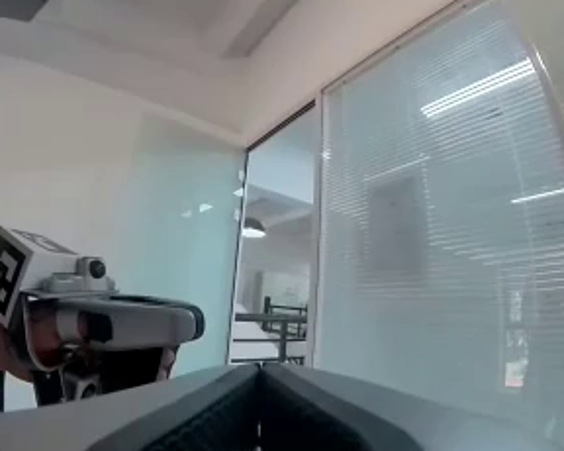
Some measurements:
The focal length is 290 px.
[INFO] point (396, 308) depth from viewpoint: 103 cm.
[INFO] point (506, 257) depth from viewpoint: 77 cm.
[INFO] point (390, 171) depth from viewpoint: 118 cm.
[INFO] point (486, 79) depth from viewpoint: 88 cm.
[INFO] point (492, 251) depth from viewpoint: 80 cm.
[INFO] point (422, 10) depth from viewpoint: 112 cm.
